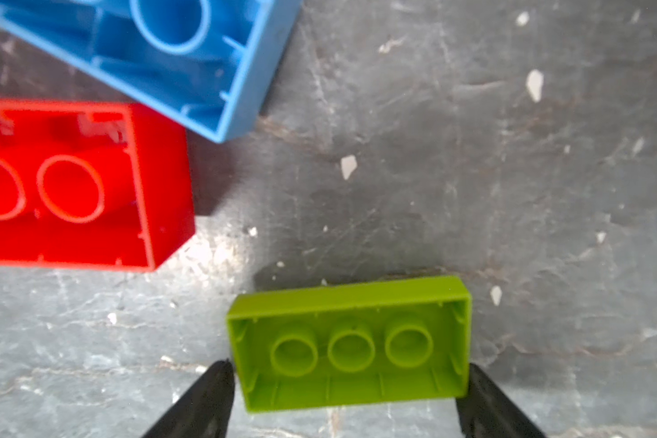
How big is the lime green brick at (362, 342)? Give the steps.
Real size ≈ 6.3 cm
Endpoints: (233, 352), (470, 335)
Size in the image = sqrt((470 - 233)^2 + (352 - 335)^2) = 238 px
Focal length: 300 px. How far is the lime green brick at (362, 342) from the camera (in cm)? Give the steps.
Depth = focal length * real size / size in the image = 300 * 6.3 / 238 = 7.9 cm
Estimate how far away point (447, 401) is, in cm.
10.5
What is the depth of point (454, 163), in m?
0.081
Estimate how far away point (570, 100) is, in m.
0.077
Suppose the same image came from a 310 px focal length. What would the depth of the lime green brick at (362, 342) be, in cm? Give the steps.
Depth = focal length * real size / size in the image = 310 * 6.3 / 238 = 8.2 cm
